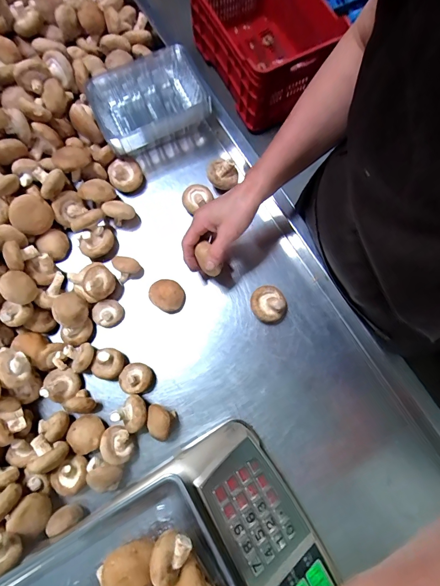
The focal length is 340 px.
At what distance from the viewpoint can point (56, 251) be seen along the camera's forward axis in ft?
1.771

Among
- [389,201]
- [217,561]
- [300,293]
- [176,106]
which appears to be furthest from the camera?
[176,106]

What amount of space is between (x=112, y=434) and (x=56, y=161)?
405mm

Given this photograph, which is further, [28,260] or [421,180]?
[28,260]

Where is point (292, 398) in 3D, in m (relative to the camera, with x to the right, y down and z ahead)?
(0.105, 0.154, 0.497)

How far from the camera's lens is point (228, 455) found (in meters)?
0.438

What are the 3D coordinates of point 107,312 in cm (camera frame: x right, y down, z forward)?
(-16.8, 3.0, 51.2)

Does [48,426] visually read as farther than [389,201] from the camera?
Yes

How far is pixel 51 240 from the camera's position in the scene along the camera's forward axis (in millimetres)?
537

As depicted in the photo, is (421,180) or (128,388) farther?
(128,388)

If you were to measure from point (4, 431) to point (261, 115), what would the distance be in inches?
56.75

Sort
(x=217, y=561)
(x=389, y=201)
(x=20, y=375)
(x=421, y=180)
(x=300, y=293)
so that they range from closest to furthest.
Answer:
(x=421, y=180) → (x=389, y=201) → (x=217, y=561) → (x=20, y=375) → (x=300, y=293)

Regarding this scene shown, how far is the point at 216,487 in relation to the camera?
0.412 metres

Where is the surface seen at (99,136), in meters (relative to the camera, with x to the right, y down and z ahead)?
(-0.195, -0.254, 0.555)

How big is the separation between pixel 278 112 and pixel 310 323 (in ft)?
4.072

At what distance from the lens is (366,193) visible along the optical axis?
30.8cm

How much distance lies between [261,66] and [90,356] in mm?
1703

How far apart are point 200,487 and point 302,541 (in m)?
0.154

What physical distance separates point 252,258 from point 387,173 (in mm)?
304

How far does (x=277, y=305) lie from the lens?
0.484m

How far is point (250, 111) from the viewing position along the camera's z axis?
141.9 centimetres

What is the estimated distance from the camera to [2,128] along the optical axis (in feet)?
1.617

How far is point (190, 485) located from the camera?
0.409m
